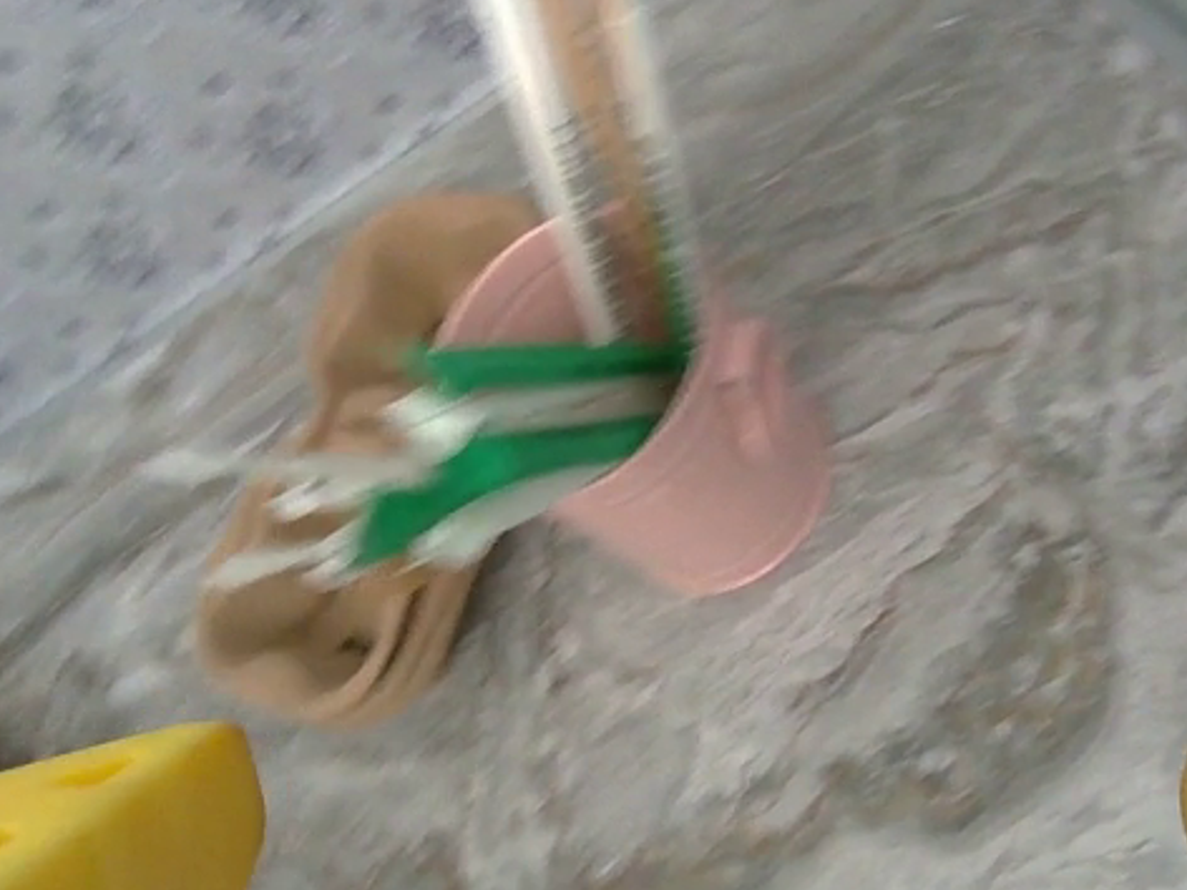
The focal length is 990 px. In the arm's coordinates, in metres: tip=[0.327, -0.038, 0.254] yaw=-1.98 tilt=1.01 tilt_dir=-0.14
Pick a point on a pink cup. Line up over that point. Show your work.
Pink cup: at (690, 463)
Going straight down, the gripper lands at: (1045, 877)
Offset right in the image ≈ -0.068 m
Offset up in the image ≈ 0.106 m
Image right, in the arm's axes = (cos(yaw), sin(yaw)) = (cos(-1.98), sin(-1.98)) = (-0.398, -0.917)
Image up, in the arm's axes = (-sin(yaw), cos(yaw)) = (0.917, -0.398)
Move = offset right * image right + offset up * image up = -0.068 * (-0.398, -0.917) + 0.106 * (0.917, -0.398) = (0.124, 0.020) m
Goal = tip + move = (0.327, -0.038) + (0.124, 0.020) = (0.451, -0.018) m
Distance to move = sqrt(0.124^2 + 0.020^2) = 0.126 m
Already lined up (within 0.02 m)? 0.126 >= 0.02, so no
